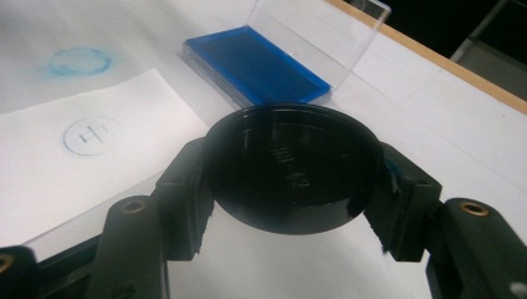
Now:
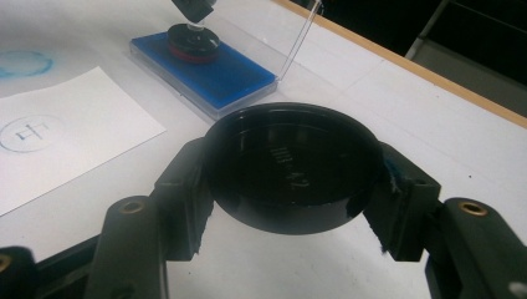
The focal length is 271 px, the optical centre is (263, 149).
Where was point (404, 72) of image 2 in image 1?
[465, 86]
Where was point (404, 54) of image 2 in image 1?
[450, 56]
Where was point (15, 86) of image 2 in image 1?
[78, 85]
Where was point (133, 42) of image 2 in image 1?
[187, 43]
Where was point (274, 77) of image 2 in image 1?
[328, 87]
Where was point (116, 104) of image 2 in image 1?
[170, 108]
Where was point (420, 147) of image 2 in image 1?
[485, 174]
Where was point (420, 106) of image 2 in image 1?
[484, 126]
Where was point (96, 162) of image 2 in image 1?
[153, 170]
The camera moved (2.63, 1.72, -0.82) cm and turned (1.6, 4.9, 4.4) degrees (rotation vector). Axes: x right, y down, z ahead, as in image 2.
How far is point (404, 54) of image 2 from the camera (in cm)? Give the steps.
In image 1: (450, 56)
Lens distortion: small
Without the rotation = (450, 56) rotated by (-1.6, -4.9, -4.4) degrees = (409, 57)
Parallax in x = 409 − 404 = 5 px, too small to triangulate
Estimated depth ≈ 153.6 cm
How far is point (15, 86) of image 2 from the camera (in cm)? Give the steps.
In image 1: (78, 85)
Lens distortion: small
Without the rotation = (78, 85) rotated by (-1.6, -4.9, -4.4) degrees = (39, 105)
Parallax in x = 39 − 15 = 24 px
Pixels from centre = 39 − 263 = -224 px
Depth = (focal length × move right − pixels from centre × move ahead) / parallax = (271 × 2.63 − (-224) × (-0.82)) / 24 = (712.73 − 183.68) / 24 = 529.05 / 24 = 22.0 cm
